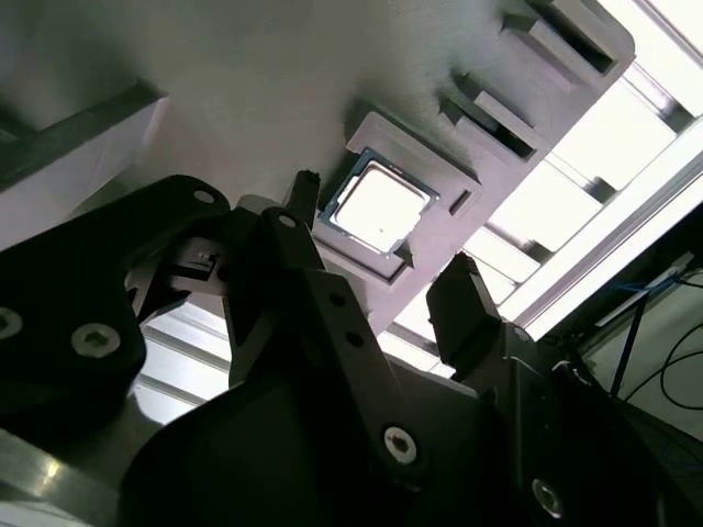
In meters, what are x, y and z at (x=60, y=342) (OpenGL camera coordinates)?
(-0.040, -0.011, -0.060)

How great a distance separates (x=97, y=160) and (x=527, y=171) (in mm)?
165

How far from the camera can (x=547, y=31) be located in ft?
0.448

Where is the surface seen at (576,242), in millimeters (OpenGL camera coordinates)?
(112, 9, -214)

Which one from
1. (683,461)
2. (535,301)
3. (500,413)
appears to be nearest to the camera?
(500,413)

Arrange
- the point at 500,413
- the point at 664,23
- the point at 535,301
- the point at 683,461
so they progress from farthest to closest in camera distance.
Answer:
the point at 683,461 → the point at 535,301 → the point at 664,23 → the point at 500,413

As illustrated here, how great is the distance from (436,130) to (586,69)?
0.056 metres

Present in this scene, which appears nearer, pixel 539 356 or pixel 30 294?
pixel 30 294

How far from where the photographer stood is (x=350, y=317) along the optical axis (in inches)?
3.35

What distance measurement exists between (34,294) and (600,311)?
4.415ft

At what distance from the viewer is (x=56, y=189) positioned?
0.391 ft

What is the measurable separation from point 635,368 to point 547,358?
142.5 cm

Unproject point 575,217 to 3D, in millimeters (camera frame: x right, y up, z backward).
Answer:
(107, 21, -206)

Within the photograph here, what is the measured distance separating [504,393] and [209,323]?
191 mm

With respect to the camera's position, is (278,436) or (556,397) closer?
(278,436)

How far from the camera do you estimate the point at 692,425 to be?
142.2 cm

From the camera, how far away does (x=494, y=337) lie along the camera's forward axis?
0.121 metres

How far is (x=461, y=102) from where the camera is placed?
0.561 feet

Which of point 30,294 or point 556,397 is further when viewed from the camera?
point 556,397

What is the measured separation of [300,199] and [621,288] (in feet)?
4.044

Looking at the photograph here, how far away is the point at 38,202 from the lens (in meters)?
0.113

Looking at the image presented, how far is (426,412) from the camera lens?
0.080 metres

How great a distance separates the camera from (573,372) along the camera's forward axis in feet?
0.364
